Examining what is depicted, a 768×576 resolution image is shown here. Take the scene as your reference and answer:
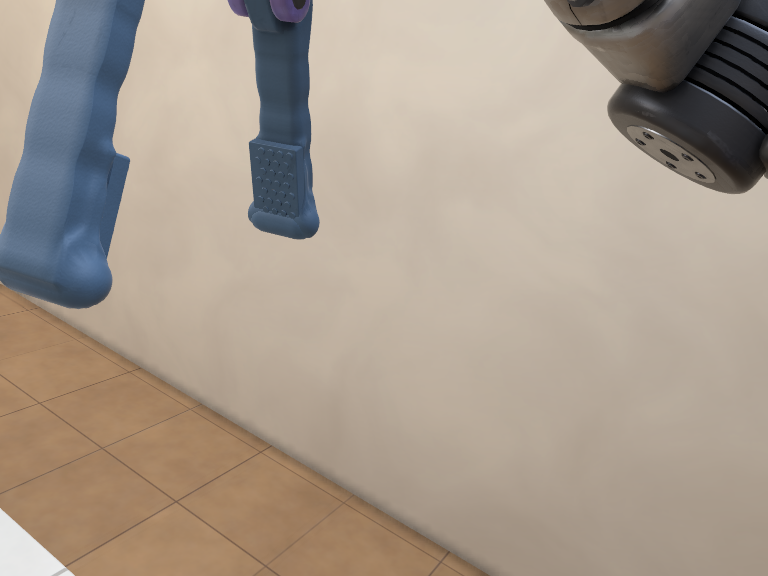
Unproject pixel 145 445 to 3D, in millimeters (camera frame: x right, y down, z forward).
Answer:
(-666, 440, 1737)

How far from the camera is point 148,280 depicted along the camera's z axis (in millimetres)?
2008

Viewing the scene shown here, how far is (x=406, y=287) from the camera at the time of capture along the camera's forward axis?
1486mm

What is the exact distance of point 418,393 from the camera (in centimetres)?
152.6

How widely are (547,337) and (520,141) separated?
0.413 m

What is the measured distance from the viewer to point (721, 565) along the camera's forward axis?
1.218 meters

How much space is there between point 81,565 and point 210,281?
81.6 centimetres

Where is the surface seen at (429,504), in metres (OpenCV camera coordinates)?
(0.115, 0.548, 1.573)

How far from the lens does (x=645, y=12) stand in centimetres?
28.3

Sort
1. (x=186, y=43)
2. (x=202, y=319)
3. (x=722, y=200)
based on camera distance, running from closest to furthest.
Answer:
1. (x=722, y=200)
2. (x=186, y=43)
3. (x=202, y=319)

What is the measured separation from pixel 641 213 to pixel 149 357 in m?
1.608

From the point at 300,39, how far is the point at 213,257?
166.7cm

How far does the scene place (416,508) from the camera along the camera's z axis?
5.242 ft

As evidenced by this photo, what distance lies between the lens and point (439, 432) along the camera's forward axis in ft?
4.969

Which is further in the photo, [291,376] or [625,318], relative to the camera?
[291,376]

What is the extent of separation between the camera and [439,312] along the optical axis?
145.0 cm

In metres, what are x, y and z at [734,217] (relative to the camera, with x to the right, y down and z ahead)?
(0.616, -0.124, 1.093)

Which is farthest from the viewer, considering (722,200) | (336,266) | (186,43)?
(186,43)

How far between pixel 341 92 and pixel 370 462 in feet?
3.105

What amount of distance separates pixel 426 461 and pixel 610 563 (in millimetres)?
466

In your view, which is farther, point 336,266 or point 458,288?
point 336,266

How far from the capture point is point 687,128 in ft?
1.040

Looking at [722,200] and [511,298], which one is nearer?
[722,200]
